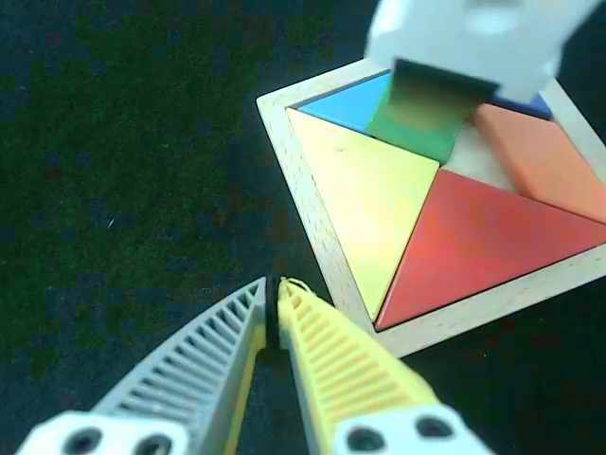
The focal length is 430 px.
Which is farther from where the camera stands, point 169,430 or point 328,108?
point 328,108

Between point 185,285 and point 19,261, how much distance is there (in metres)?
0.072

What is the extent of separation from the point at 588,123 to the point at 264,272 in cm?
14.7

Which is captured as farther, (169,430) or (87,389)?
(87,389)

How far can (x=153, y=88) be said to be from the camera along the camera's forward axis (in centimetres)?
20.4

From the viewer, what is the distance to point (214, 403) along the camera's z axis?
0.084 meters

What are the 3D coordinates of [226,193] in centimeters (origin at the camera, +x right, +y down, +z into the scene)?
(-2.8, -1.2, 18.2)

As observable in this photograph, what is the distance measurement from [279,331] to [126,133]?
12.3 cm

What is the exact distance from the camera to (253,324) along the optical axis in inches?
4.66

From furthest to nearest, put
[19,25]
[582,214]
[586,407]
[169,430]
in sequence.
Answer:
[19,25], [582,214], [586,407], [169,430]

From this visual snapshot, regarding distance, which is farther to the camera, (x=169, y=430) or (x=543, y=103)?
(x=543, y=103)

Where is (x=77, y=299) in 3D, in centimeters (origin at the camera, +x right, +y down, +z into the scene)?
(-8.5, 3.0, 17.1)

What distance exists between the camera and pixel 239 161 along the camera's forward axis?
0.612ft

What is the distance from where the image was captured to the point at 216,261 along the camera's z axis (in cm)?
17.1

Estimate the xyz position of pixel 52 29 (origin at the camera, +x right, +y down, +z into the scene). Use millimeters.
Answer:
(-124, -99, 222)

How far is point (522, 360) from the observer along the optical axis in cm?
15.1

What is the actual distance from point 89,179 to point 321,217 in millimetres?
103

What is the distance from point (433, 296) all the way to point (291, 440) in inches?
2.82

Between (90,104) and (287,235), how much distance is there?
11.5 cm

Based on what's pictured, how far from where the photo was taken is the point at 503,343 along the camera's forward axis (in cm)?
15.3

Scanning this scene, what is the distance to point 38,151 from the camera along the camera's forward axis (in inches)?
7.74

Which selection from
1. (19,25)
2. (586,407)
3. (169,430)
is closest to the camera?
(169,430)

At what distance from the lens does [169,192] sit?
0.603ft
